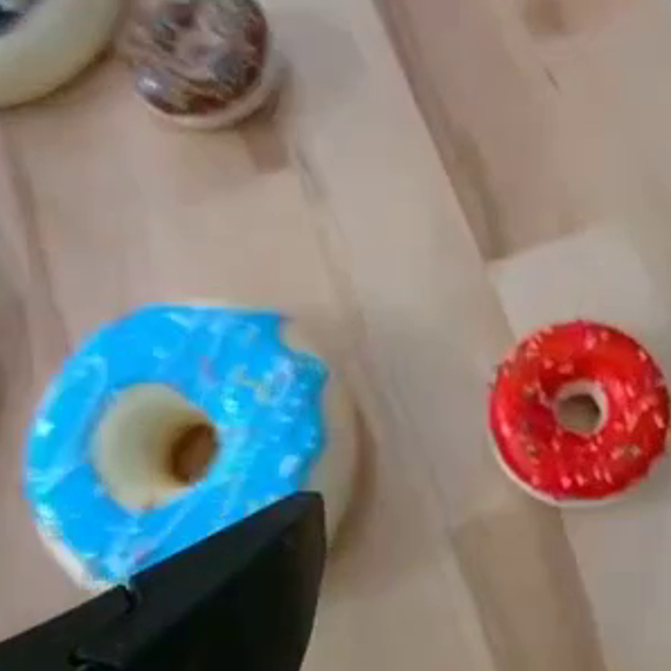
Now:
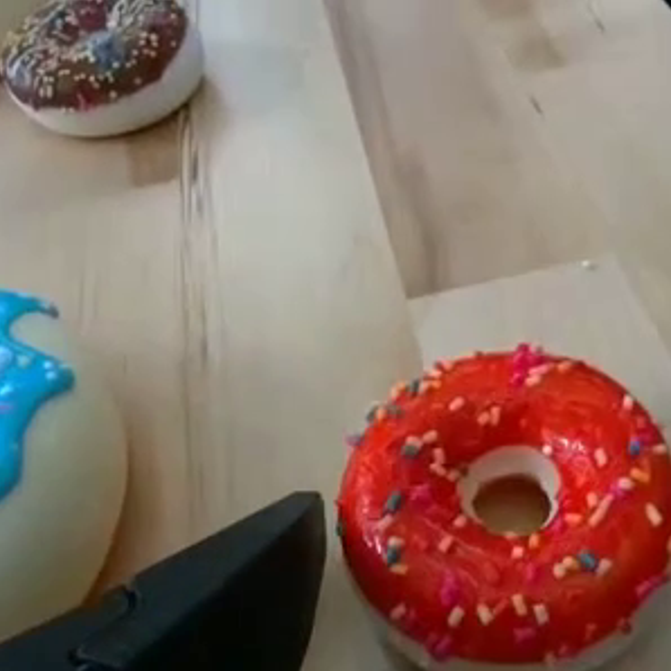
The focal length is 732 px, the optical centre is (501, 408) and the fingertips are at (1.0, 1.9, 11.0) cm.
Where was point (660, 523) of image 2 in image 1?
[663, 427]
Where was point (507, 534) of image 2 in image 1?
[584, 435]
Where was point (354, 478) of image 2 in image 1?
[496, 410]
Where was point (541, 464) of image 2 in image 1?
[595, 391]
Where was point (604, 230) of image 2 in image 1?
[615, 199]
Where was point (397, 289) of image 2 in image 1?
[477, 257]
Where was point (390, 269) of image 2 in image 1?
[470, 242]
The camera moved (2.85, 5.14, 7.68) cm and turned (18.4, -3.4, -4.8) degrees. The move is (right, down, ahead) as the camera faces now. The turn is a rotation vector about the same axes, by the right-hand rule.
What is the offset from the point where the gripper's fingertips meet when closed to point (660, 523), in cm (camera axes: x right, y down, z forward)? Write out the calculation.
In image 1: (663, 427)
Lens distortion: small
With the camera's turn undone = (663, 427) rotated by (-18.4, 3.4, 4.8) degrees = (709, 692)
Disparity in y = 692 - 523 = 169 px
Pixels from centre = 692 - 408 = 284 px
Depth = (focal length · move down - pixels from centre · move ahead) / disparity = (732 · 5.14 - 284 · 7.68) / 169 = (3762.48 - 2181.12) / 169 = 1581.36 / 169 = 9.4 cm
Right of the camera = (x - centre x) · depth / focal length = (660 - 501) · 9.4 / 732 = 2.0 cm
Down from the camera = (y - centre y) · depth / focal length = (523 - 408) · 9.4 / 732 = 1.5 cm
Offset = (right, down, depth) - fingertips = (2.0, 1.5, 9.4) - (1.0, 1.9, 11.0) = (1.0, -0.4, -1.6) cm
Is that point where the fingertips would close? yes
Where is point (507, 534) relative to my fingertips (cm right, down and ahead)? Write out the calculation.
In image 1: (584, 435)
Lens distortion: small
With the camera's turn undone = (584, 435) rotated by (-18.4, 3.4, 4.8) degrees = (623, 693)
Disparity in y = 693 - 534 = 159 px
Pixels from centre = 693 - 408 = 285 px
Depth = (focal length · move down - pixels from centre · move ahead) / disparity = (732 · 5.14 - 285 · 7.68) / 159 = (3762.48 - 2188.8) / 159 = 1573.68 / 159 = 9.9 cm
Right of the camera = (x - centre x) · depth / focal length = (507 - 501) · 9.9 / 732 = 0.1 cm
Down from the camera = (y - centre y) · depth / focal length = (534 - 408) · 9.9 / 732 = 1.7 cm
Offset = (right, down, depth) - fingertips = (0.1, 1.7, 9.9) - (1.0, 1.9, 11.0) = (-0.9, -0.2, -1.1) cm
Is that point where the fingertips would close? yes
